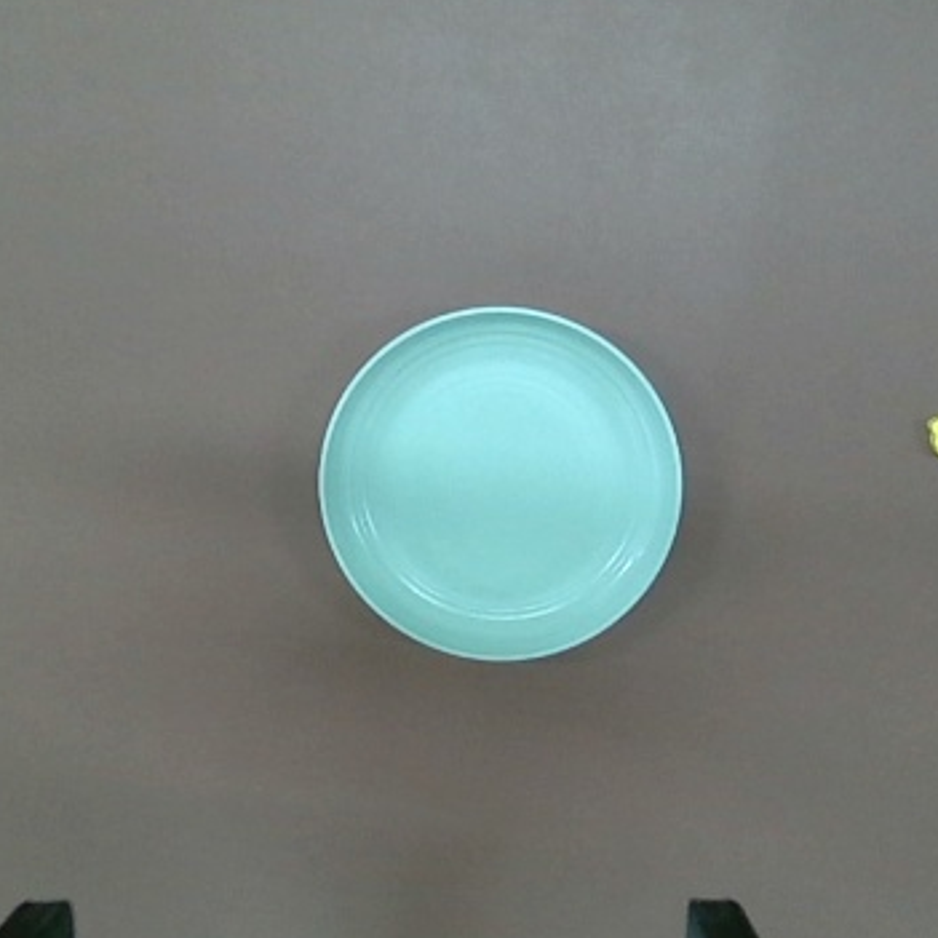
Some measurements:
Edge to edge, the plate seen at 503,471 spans 7.8 inches.
